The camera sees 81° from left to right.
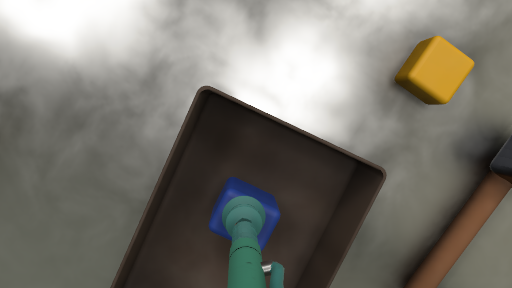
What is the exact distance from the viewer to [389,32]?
277mm

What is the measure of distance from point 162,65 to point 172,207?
5.21 inches

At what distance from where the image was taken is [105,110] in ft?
0.90

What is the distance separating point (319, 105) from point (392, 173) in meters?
0.10

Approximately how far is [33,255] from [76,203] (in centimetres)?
6.8

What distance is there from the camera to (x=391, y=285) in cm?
31.0

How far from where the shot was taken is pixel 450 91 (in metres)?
0.26

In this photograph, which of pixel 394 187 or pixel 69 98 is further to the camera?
pixel 394 187

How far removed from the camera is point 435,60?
0.25 m

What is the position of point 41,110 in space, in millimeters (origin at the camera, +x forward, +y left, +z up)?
(272, 196, 31)

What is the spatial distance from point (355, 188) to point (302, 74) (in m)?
0.12

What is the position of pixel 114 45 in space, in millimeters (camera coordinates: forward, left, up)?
(268, 127, 88)

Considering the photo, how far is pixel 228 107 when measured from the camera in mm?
273

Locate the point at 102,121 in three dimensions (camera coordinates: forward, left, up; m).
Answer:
(0.275, 0.142, 0.021)

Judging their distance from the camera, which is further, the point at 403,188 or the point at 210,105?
the point at 403,188

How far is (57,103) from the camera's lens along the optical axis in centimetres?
27.1

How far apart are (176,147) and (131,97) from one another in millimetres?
88

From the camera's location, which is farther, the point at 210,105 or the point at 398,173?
the point at 398,173

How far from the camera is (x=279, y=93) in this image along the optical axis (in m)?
0.28

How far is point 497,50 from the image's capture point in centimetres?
28.4

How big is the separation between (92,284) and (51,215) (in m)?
0.08
